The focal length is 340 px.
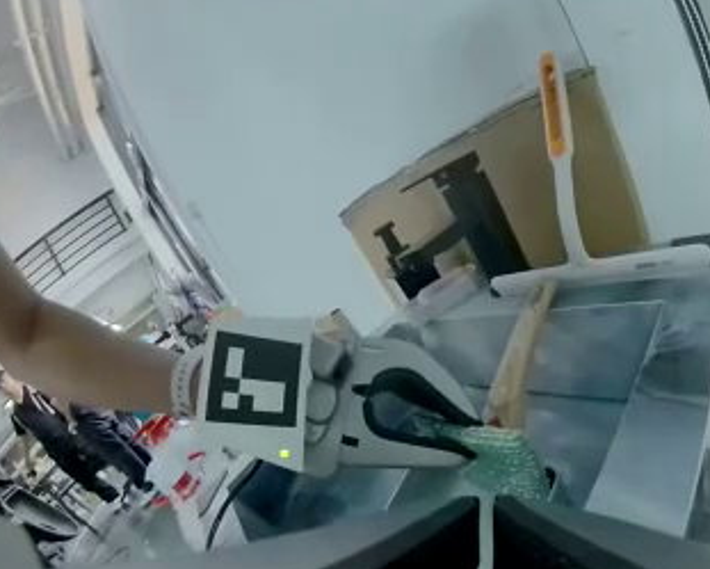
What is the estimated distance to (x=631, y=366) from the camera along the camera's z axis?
0.246 meters

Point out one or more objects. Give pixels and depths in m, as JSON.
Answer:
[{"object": "scrubber", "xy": [498, 455], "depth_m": 0.209}]

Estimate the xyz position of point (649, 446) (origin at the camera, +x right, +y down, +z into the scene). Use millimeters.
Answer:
(140, 80, 114)

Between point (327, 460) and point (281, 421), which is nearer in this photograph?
point (281, 421)

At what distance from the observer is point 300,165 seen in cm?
87.4

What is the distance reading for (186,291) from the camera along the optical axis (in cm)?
450.9

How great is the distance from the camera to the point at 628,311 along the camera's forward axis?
22.6 centimetres

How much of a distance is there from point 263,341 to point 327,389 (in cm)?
5.1

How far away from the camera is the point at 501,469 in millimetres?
213

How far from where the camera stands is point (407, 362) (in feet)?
0.840

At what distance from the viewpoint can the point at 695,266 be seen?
0.188 meters

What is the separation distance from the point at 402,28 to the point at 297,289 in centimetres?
100.2

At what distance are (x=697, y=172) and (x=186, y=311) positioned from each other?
4.940m

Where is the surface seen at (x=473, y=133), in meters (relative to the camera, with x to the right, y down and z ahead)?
(0.141, -0.202, 0.425)

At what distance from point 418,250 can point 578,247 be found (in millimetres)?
154

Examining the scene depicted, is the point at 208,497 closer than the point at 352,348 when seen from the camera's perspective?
No

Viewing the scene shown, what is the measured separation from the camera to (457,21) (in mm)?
388

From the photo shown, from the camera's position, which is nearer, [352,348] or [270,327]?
[270,327]
